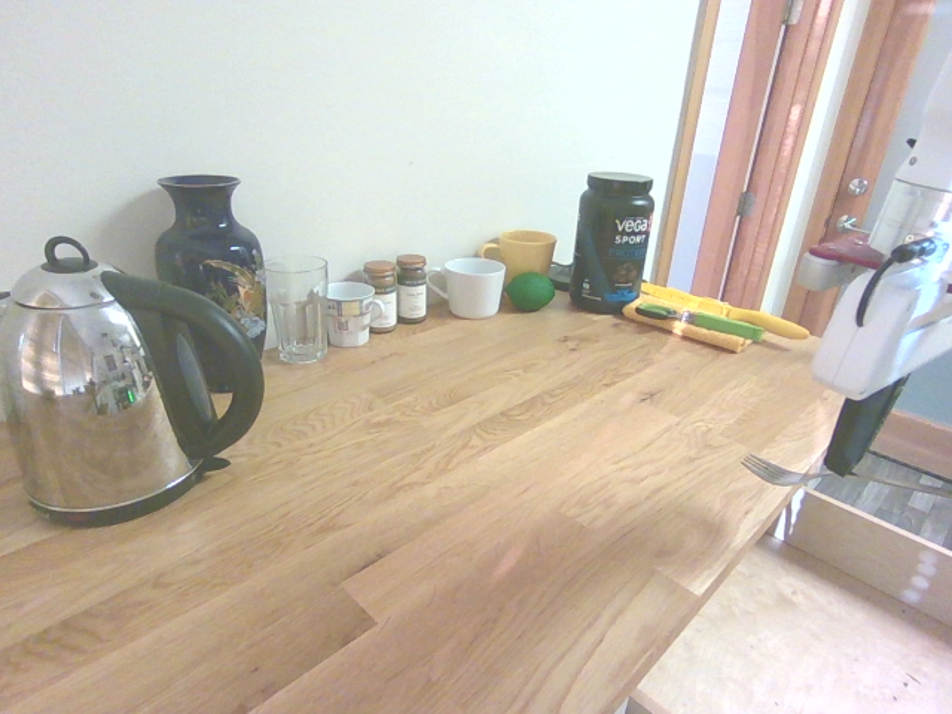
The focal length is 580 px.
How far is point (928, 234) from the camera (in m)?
0.361
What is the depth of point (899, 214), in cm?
37.7
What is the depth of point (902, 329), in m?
0.346
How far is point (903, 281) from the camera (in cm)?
35.1
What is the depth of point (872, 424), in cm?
43.2
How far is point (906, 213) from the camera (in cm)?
37.1
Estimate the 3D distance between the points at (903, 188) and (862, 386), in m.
0.140
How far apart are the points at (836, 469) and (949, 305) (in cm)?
14.7
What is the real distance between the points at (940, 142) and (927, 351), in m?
0.142
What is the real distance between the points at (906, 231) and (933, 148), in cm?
5.1
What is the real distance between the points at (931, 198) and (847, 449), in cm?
19.6
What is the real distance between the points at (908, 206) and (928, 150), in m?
0.034
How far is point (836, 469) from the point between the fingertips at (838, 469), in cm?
0.8
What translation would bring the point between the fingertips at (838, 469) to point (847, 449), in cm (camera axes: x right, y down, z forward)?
-0.5, -1.9, -1.9
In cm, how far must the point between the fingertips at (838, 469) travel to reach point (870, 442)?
3.4
